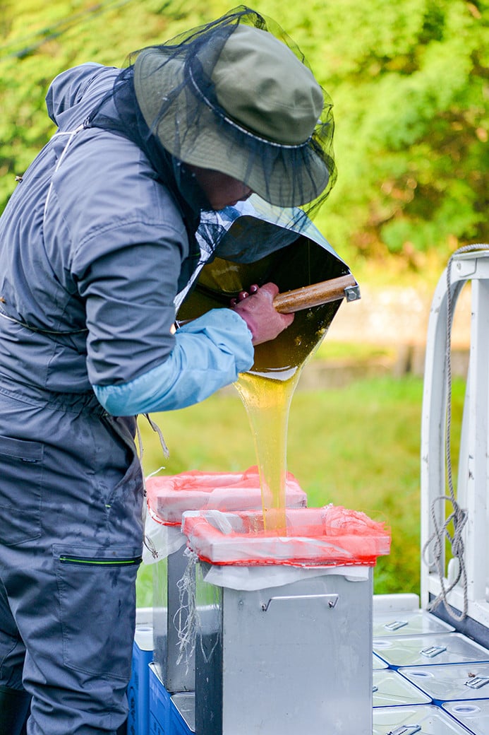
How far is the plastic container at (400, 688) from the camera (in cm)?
523.3
